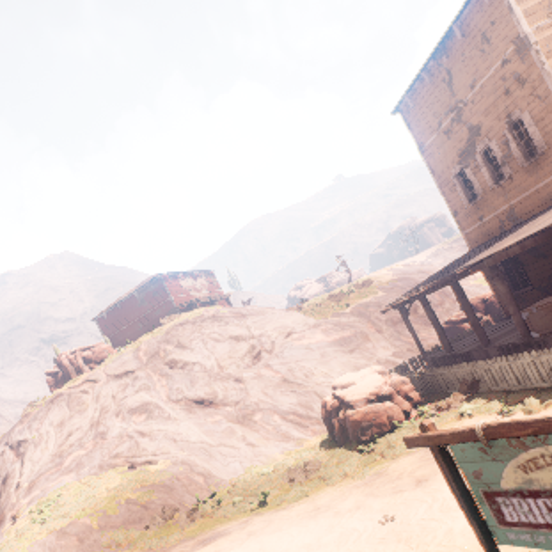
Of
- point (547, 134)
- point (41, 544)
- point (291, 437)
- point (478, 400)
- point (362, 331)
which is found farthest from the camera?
point (362, 331)

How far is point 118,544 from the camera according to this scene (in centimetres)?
1700

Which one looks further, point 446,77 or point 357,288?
point 357,288

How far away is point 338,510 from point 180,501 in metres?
9.09

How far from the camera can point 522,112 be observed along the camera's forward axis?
20985mm

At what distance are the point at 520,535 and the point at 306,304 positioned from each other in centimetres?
4076

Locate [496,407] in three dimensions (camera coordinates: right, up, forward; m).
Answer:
(5.60, -3.57, 15.42)

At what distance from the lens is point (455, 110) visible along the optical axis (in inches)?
949

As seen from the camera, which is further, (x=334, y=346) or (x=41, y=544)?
(x=334, y=346)

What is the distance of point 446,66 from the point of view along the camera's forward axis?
23.6m

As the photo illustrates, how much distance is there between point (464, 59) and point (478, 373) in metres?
11.1

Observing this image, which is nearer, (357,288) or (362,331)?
(362,331)

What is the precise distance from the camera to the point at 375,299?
37.7 metres

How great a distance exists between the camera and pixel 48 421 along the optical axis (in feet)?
93.6

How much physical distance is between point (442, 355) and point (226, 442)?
9.36m

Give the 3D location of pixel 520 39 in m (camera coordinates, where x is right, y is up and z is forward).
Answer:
(6.94, 6.56, 19.93)

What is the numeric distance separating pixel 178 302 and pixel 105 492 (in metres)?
27.4

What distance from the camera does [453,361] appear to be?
2309 centimetres

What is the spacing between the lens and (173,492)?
19956mm

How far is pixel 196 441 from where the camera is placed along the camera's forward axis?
23495 millimetres

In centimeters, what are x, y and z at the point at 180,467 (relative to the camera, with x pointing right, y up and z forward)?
(-386, -780, 2166)

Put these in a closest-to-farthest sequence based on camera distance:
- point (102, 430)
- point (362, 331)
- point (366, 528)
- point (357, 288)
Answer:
point (366, 528)
point (102, 430)
point (362, 331)
point (357, 288)

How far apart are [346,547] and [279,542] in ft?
8.11
